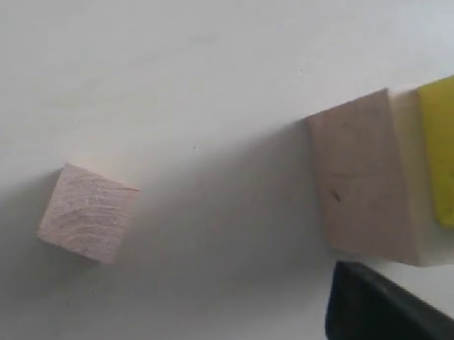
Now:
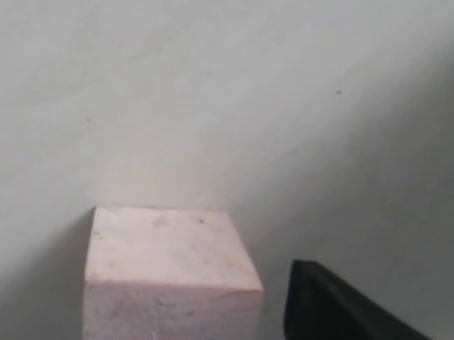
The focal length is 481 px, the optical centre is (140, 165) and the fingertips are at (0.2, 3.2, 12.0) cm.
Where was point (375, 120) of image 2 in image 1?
[208, 165]
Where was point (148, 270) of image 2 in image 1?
[92, 171]
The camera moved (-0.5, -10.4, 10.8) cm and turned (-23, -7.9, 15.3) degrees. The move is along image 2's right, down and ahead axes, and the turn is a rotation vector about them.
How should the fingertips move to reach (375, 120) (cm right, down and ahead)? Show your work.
In image 1: (208, 165)
Lens distortion: small
Without the rotation = (208, 165) rotated by (23, 7.9, -15.3) degrees = (257, -71)
Shift in y = -71 - 120 = -191 px
Pixels from centre = -71 - 165 = -236 px
Depth = (focal length * move down - pixels from centre * move ahead) / shift = (481 * (-10.4) - (-236) * 10.8) / (-191) = (-5002.4 - (-2548.8)) / (-191) = -2453.6 / (-191) = 12.8 cm
Right of the camera = (x - centre x) * depth / focal length = (375 - 140) * 12.8 / 481 = 6.3 cm
Down from the camera = (y - centre y) * depth / focal length = (120 - 165) * 12.8 / 481 = -1.2 cm
Offset = (right, down, depth) - fingertips = (6.3, -1.2, 12.8) - (0.2, 3.2, 12.0) = (6.1, -4.4, 0.8) cm
If I closed now, would that point be between the fingertips? no
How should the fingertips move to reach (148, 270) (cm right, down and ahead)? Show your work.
In image 1: (92, 171)
Lens distortion: small
Without the rotation = (92, 171) rotated by (23, 7.9, -15.3) degrees = (134, -25)
Shift in y = -25 - 270 = -295 px
Pixels from centre = -25 - 165 = -190 px
Depth = (focal length * move down - pixels from centre * move ahead) / shift = (481 * (-10.4) - (-190) * 10.8) / (-295) = (-5002.4 - (-2052)) / (-295) = -2950.4 / (-295) = 10.0 cm
Right of the camera = (x - centre x) * depth / focal length = (148 - 140) * 10.0 / 481 = 0.2 cm
Down from the camera = (y - centre y) * depth / focal length = (270 - 165) * 10.0 / 481 = 2.2 cm
Offset = (right, down, depth) - fingertips = (0.2, 2.2, 10.0) - (0.2, 3.2, 12.0) = (0.0, -1.0, -2.0) cm
If I closed now, would that point be between the fingertips? maybe
